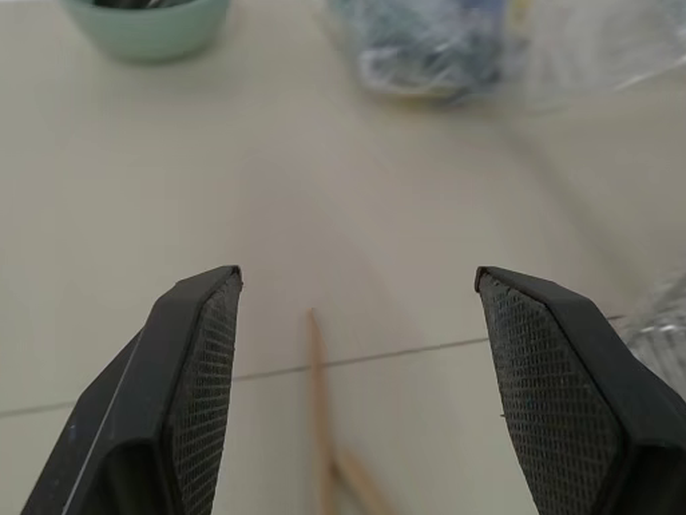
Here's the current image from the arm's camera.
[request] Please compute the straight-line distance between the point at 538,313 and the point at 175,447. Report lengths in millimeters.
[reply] ~54 millimeters
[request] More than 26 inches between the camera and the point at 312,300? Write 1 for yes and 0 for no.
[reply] 0
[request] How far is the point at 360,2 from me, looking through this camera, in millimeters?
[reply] It's roughly 401 millimeters from the lens.
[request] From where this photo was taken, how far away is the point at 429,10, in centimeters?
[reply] 39.2 centimeters or so.
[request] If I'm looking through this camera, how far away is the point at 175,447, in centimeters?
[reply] Depth: 6.1 centimeters.
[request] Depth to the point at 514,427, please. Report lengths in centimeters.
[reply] The depth is 9.0 centimeters.
